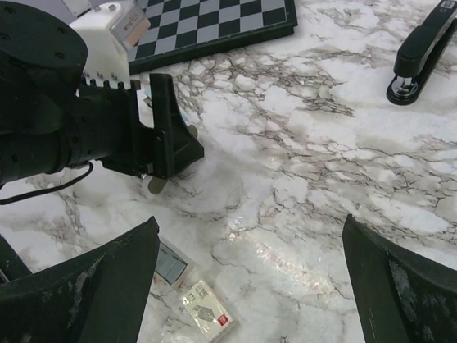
10 centimeters forward along the gripper axis — would that still leave it short of the stapler at <420, 52>?
Yes
For the stapler at <420, 52>, what's the left/right correction for the gripper?
Right: 17.2 centimeters
